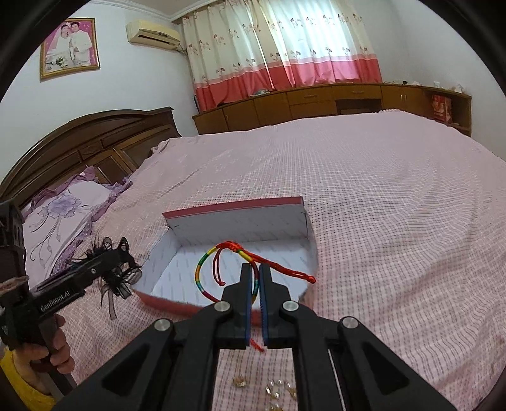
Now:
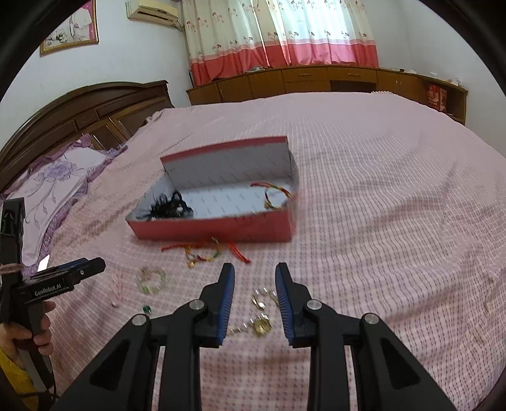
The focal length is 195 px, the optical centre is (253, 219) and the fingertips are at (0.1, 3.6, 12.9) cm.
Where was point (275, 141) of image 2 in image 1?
[289, 202]
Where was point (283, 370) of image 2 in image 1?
out of view
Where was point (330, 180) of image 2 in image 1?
[350, 243]
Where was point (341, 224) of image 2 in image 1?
[361, 304]
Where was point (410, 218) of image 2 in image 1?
[432, 286]
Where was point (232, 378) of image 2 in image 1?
out of view
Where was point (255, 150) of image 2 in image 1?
[266, 210]
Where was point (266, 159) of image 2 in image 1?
[279, 219]
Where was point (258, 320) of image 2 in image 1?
[273, 409]
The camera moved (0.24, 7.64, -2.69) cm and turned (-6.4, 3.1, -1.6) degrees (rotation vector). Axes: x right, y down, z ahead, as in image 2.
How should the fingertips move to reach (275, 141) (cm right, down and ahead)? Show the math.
In image 1: (289, 202)
Lens distortion: too large to triangulate
Depth by eye ≈ 30.9 cm
Right of the camera ≈ 3.7 cm
Down from the camera ≈ -13.2 cm
From the fingertips = (right, down, depth) - fingertips = (3.7, -13.2, 30.9) - (0.1, 3.6, 12.9) = (3.6, -16.8, 18.0) cm
If I closed now, would that point be between the fingertips? no
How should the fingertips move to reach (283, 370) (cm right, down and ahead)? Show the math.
In image 1: out of view, so can't triangulate
Depth by eye ≈ 12.1 cm
Right of the camera ≈ 2.4 cm
Down from the camera ≈ 12.2 cm
From the fingertips = (right, down, depth) - fingertips = (2.4, 12.2, 12.1) - (0.1, 3.6, 12.9) = (2.3, 8.6, -0.8) cm
If I closed now, would that point be between the fingertips? no
